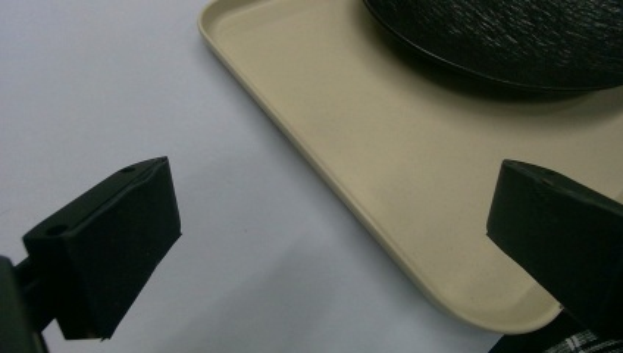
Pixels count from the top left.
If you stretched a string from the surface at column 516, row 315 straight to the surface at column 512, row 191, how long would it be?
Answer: ~0.079 metres
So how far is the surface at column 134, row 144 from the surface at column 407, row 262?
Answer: ~0.149 metres
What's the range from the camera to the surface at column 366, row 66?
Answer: ~0.210 metres
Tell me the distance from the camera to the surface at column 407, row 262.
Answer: ~0.134 metres
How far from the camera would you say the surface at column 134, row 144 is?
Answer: ~0.170 metres
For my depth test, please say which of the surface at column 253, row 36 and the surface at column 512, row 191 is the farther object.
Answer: the surface at column 253, row 36
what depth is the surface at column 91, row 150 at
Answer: ~0.166 metres
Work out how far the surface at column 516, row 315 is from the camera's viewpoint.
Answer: ~0.132 metres
